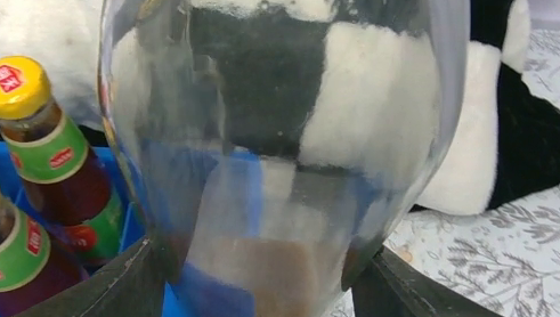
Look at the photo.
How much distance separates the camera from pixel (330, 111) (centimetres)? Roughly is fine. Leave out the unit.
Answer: 7
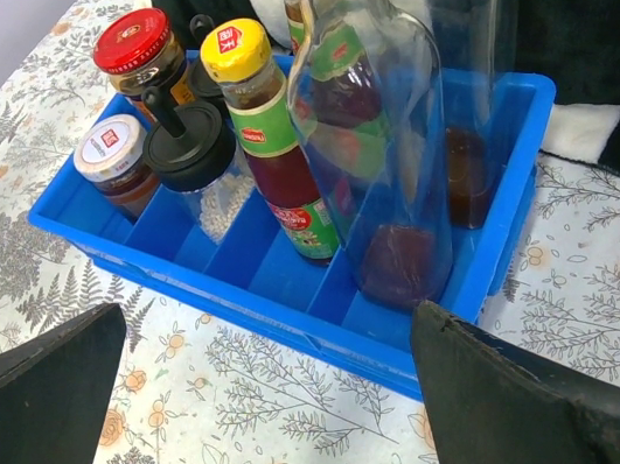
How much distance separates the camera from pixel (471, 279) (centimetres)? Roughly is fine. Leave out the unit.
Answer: 26
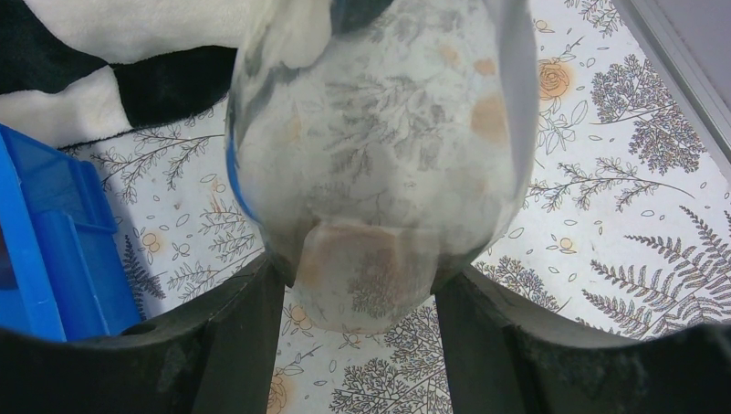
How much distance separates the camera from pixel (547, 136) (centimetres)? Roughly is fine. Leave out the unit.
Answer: 27
